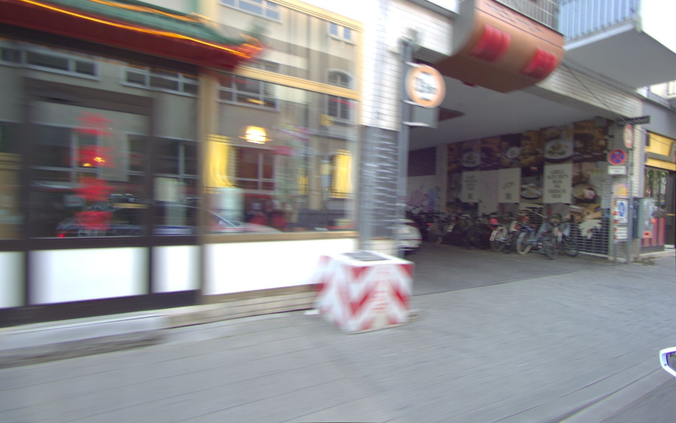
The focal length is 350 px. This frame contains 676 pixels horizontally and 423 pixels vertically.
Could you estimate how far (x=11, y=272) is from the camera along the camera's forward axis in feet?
9.96

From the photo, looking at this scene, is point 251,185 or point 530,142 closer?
point 251,185

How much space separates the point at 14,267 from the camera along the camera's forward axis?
3036 mm

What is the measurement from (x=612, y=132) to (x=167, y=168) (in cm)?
1114

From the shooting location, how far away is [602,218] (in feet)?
33.1

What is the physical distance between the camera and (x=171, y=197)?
392cm

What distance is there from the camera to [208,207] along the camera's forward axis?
13.3ft

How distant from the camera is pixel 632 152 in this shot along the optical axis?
31.5 feet

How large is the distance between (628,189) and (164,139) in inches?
442

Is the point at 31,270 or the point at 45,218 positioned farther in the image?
the point at 45,218

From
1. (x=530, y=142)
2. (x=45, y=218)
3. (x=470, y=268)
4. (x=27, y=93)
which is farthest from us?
(x=530, y=142)

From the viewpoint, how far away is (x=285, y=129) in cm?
447

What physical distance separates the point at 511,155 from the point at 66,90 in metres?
12.8

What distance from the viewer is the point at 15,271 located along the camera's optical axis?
305 centimetres

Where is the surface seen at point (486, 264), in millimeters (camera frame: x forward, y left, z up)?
(7853, -3296, -1109)

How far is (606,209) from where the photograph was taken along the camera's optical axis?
9833 millimetres

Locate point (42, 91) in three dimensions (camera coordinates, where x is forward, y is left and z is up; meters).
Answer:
(3.08, 2.65, 1.04)

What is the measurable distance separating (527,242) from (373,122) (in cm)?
867

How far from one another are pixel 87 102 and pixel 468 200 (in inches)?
520

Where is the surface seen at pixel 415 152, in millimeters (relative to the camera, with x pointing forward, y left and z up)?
(16711, -3610, 2862)

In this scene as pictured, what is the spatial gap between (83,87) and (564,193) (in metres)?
12.2

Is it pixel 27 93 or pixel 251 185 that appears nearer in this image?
pixel 27 93

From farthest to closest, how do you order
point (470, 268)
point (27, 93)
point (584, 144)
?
1. point (584, 144)
2. point (470, 268)
3. point (27, 93)
